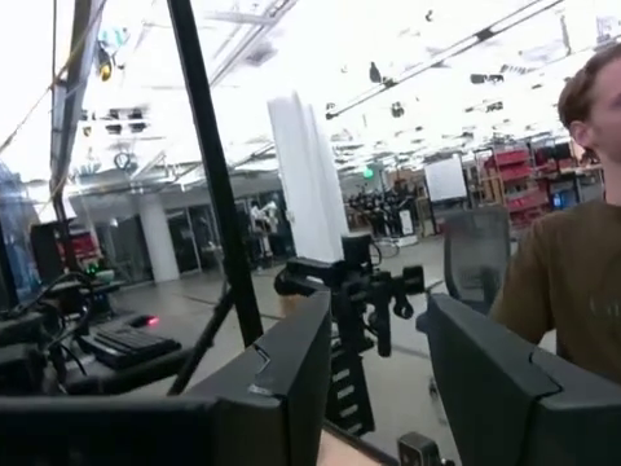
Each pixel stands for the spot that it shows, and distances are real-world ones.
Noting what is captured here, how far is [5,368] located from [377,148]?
15.228ft

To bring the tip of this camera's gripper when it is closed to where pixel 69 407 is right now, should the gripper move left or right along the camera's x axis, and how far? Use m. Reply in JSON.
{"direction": "left", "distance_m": 0.038}

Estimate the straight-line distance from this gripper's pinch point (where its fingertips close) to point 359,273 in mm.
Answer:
756

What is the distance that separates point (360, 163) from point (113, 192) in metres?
2.76

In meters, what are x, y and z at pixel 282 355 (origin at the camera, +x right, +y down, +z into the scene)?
(-0.004, 0.020, 0.070)

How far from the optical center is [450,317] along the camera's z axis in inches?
3.37

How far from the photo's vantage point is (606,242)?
61.1 centimetres

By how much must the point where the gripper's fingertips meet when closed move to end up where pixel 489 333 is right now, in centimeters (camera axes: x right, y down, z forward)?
(1.6, -0.1, -3.1)

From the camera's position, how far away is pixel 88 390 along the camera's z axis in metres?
0.94

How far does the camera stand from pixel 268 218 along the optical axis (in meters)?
4.84

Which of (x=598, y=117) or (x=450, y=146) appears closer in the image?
(x=598, y=117)

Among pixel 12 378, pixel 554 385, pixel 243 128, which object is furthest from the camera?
pixel 243 128

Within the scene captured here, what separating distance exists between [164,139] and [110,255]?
1.41 metres

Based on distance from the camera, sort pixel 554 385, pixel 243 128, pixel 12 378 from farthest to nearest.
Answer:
pixel 243 128
pixel 12 378
pixel 554 385

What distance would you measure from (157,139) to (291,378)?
514.7cm

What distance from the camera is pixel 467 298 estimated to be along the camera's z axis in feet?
7.44

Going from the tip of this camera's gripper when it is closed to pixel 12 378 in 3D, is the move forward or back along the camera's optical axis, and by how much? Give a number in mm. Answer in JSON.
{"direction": "forward", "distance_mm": 424}

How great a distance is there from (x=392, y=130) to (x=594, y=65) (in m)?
4.39

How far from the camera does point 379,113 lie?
4827mm

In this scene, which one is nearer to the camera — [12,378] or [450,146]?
[12,378]

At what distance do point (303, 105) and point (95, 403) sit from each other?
4.23 m

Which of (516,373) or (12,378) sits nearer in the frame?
(516,373)

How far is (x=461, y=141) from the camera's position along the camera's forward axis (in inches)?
190.07

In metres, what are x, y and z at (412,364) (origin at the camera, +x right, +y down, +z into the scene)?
(0.659, 0.848, 2.654)

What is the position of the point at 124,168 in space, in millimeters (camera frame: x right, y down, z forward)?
(-2021, -701, 4735)

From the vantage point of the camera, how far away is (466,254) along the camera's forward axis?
7.708 ft

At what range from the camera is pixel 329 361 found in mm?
95
